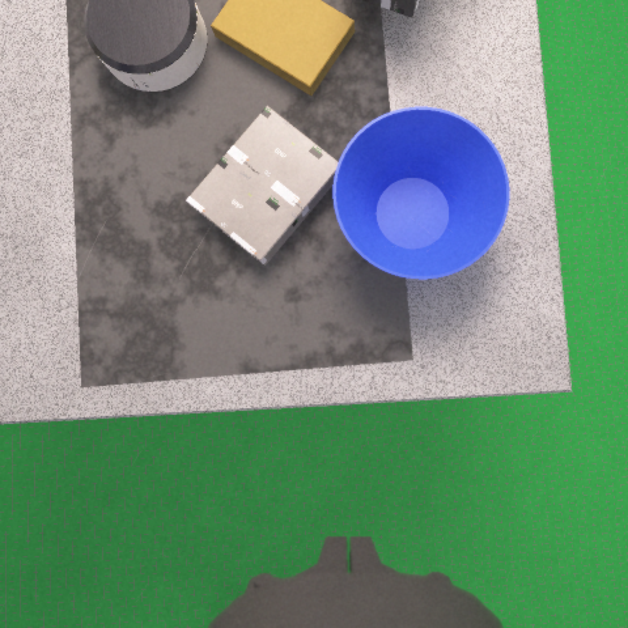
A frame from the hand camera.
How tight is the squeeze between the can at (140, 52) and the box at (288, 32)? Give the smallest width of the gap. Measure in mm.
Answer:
6 mm
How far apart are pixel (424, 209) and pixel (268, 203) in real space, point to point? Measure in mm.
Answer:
119 mm
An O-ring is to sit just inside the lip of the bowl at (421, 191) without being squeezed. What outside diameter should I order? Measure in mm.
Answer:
115 mm
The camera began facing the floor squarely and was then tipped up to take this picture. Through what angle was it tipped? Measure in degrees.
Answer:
7 degrees
